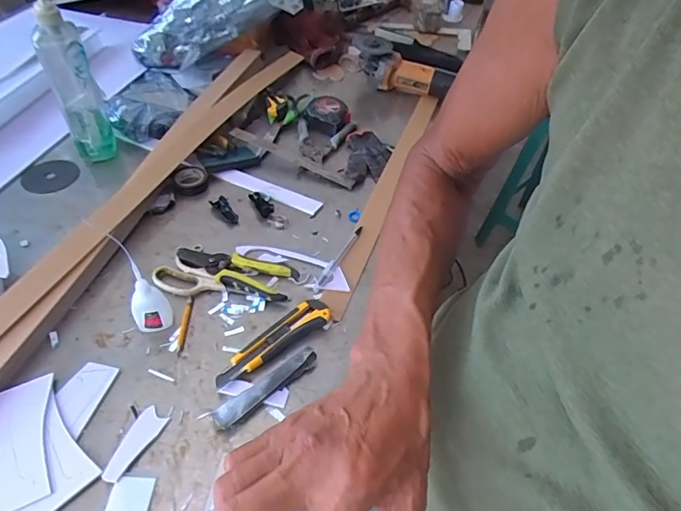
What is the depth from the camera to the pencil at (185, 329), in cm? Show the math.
Opposite edges: (190, 297), (178, 354)
Physical size across the line of sight ≈ 7.5 cm
Size in the image = sqrt((190 - 178)^2 + (354 - 297)^2) = 58 px
Focal length ≈ 460 px
Distance = focal length * physical size / size in the image = 460 * 7.5 / 58 = 59.5 cm
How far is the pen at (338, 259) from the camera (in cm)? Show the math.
Opposite edges: (359, 226), (318, 289)
Physical size across the line of sight ≈ 11.1 cm
Size in the image = sqrt((359 - 318)^2 + (289 - 226)^2) = 75 px
Distance = focal length * physical size / size in the image = 460 * 11.1 / 75 = 68.1 cm
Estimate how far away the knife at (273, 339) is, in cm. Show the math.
Opposite edges: (215, 379), (328, 307)
Physical size across the line of sight ≈ 16.7 cm
Size in the image = sqrt((328 - 215)^2 + (379 - 307)^2) = 134 px
Distance = focal length * physical size / size in the image = 460 * 16.7 / 134 = 57.3 cm
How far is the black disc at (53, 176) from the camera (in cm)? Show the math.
Opposite edges: (20, 184), (79, 169)
Physical size across the line of sight ≈ 10.4 cm
Size in the image = sqrt((79 - 20)^2 + (184 - 169)^2) = 61 px
Distance = focal length * physical size / size in the image = 460 * 10.4 / 61 = 78.4 cm
